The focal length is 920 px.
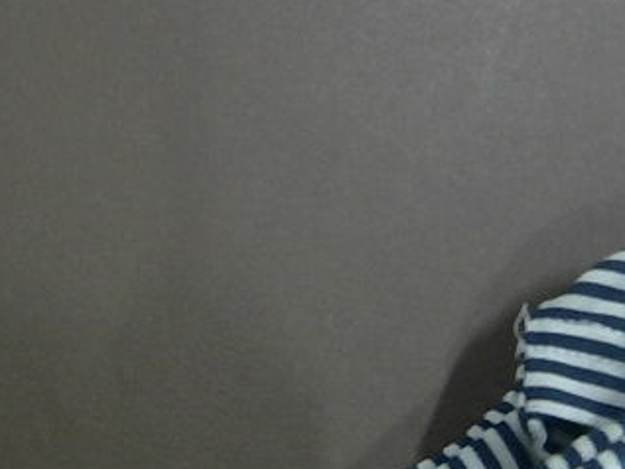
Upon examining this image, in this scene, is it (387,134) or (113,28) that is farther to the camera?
(387,134)

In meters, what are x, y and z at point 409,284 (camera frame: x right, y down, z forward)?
(0.025, 0.013, 0.245)

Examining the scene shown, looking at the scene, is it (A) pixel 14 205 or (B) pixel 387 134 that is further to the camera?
(B) pixel 387 134

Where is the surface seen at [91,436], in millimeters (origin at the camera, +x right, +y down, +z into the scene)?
(-51, 47, 209)

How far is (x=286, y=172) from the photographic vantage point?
23.4cm

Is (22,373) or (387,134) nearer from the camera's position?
(22,373)

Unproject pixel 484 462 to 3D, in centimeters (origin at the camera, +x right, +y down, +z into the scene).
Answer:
(4.4, 5.9, 24.1)

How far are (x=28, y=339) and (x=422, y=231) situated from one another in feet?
0.350

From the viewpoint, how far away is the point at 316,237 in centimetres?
23.5

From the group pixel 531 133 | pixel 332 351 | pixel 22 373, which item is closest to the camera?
pixel 22 373

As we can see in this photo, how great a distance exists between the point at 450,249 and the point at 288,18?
0.075m

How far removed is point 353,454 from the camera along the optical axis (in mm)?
232

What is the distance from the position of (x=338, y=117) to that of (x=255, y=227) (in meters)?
0.038

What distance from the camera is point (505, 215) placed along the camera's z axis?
259 mm

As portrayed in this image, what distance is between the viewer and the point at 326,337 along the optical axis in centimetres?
23.4

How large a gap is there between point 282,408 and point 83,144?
81 mm

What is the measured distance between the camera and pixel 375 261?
0.793ft

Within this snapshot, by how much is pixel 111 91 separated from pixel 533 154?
0.397ft

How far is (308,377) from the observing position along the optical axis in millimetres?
231

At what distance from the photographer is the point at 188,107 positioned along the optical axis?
0.224 metres

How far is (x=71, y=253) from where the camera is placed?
0.210 m

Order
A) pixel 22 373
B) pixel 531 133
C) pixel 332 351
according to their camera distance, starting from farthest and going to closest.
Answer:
pixel 531 133
pixel 332 351
pixel 22 373

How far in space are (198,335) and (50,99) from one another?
0.066 metres
